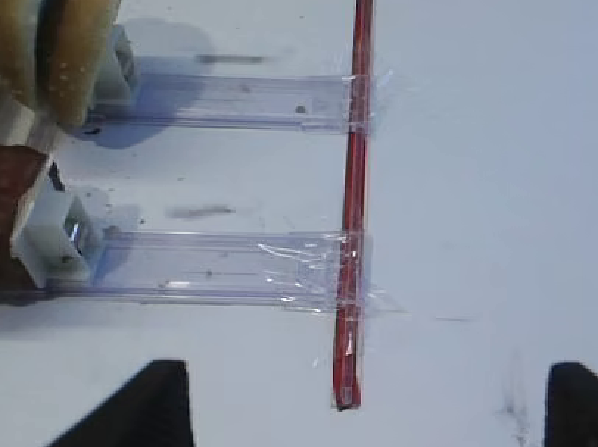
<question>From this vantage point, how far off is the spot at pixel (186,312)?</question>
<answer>329 mm from the camera.</answer>
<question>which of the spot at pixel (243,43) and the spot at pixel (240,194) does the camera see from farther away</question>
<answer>Looks like the spot at pixel (243,43).</answer>
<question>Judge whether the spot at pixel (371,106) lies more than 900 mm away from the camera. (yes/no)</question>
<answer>No</answer>
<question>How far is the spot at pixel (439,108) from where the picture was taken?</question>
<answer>I'd estimate 396 mm.</answer>
